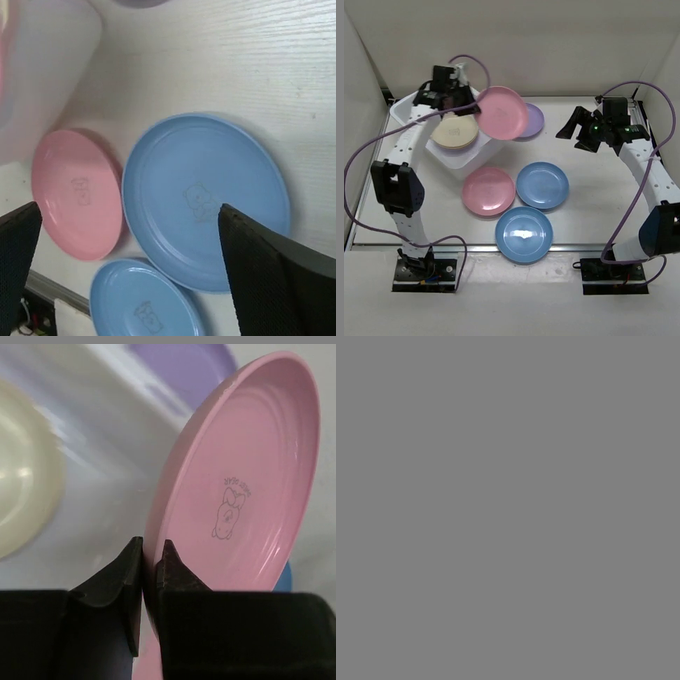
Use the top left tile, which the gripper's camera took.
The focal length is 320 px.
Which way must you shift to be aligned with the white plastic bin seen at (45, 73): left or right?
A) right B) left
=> B
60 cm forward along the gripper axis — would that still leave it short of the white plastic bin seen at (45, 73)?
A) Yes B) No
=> B
